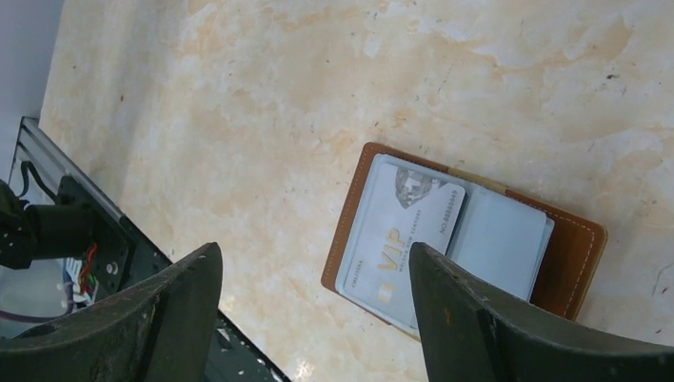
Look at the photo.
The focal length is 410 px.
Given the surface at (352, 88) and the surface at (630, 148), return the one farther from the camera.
surface at (352, 88)
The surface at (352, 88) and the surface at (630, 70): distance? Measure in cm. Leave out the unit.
15.7
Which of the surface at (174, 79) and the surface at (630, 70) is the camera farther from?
surface at (174, 79)
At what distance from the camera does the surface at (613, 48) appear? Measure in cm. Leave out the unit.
19.9
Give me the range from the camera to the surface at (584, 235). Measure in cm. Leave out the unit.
19.8
